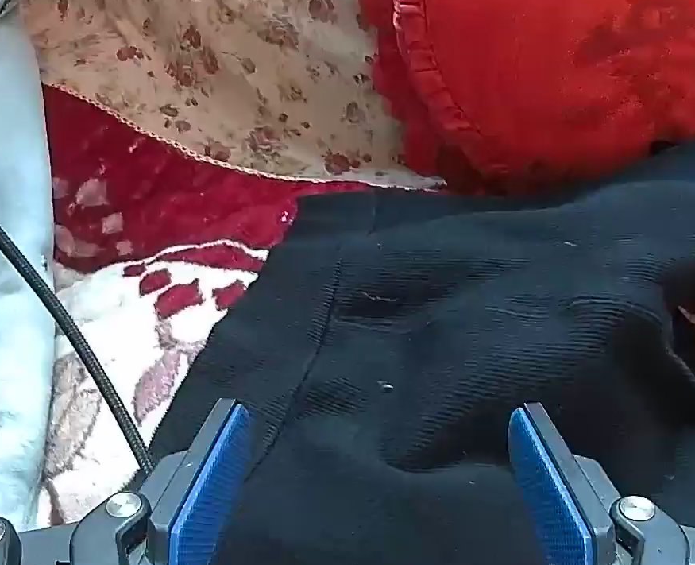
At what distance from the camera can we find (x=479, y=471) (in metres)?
0.152

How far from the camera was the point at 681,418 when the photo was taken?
16.6 centimetres

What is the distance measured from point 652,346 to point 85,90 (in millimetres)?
471

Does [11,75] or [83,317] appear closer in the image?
[83,317]

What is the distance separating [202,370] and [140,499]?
12.4 cm

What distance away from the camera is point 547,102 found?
0.942ft

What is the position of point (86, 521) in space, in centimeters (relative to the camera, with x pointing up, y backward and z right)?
(-4.1, -7.0, -4.6)

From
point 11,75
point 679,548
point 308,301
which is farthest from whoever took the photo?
point 11,75

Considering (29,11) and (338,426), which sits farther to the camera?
(29,11)

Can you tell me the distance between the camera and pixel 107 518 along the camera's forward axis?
0.234 ft

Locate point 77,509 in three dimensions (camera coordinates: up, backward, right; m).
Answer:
(-0.099, -0.176, -0.121)

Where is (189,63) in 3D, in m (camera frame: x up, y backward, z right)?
(0.218, -0.437, -0.160)

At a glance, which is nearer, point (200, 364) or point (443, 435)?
point (443, 435)

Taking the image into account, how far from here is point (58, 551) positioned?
0.222ft

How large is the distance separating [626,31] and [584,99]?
5.7 centimetres

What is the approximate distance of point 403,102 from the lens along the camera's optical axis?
0.363 m

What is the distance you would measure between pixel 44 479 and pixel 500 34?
0.361 m

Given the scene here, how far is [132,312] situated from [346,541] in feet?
0.626

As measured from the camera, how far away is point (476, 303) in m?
0.191

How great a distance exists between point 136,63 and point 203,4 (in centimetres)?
8.9

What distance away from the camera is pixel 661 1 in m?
0.229

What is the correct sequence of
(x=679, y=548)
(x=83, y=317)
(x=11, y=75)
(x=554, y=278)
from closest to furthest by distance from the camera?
(x=679, y=548) < (x=554, y=278) < (x=83, y=317) < (x=11, y=75)

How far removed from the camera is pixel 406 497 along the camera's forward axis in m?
0.148
